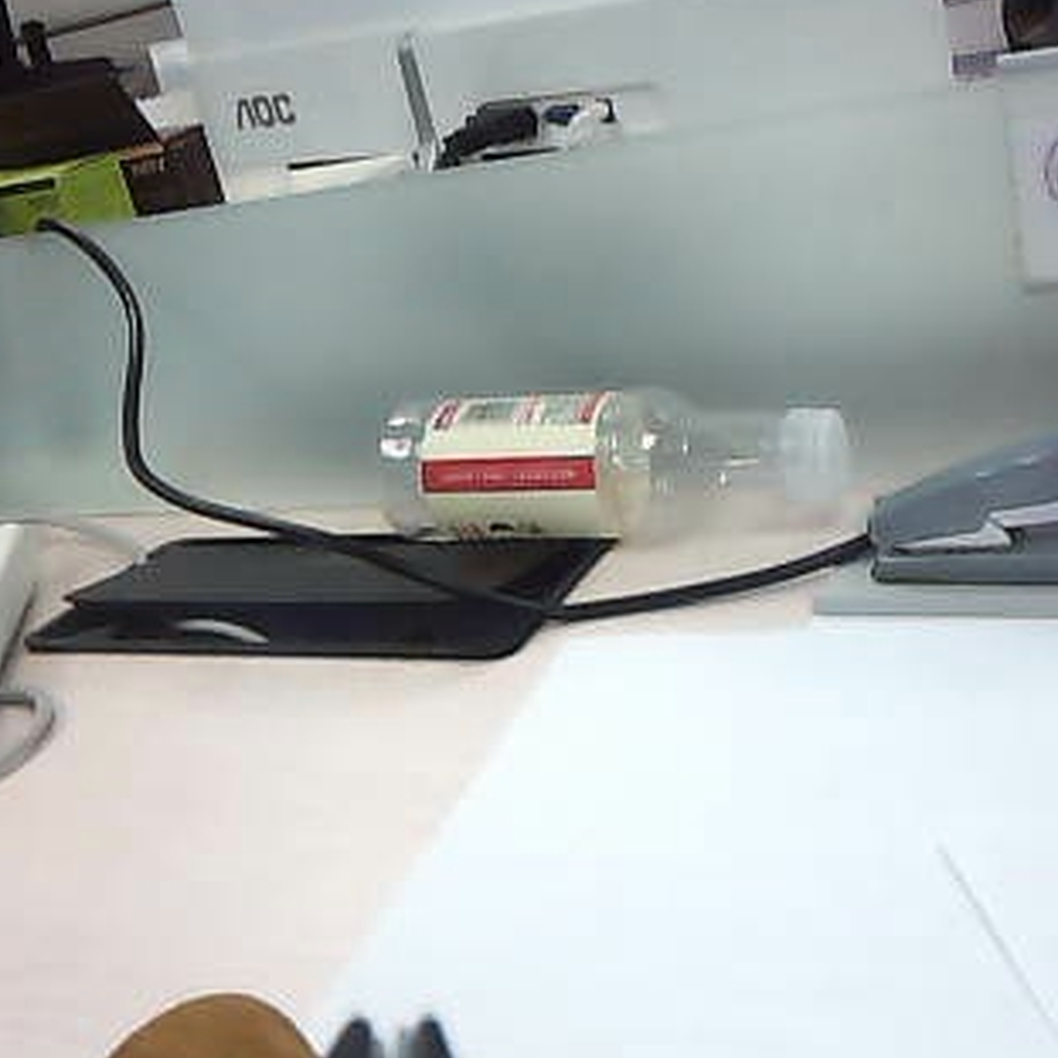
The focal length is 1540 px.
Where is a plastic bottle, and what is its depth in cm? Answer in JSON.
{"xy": [637, 464], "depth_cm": 64.6}
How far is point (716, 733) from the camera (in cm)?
51.0
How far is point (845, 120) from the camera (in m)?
0.600
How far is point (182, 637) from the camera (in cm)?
68.5
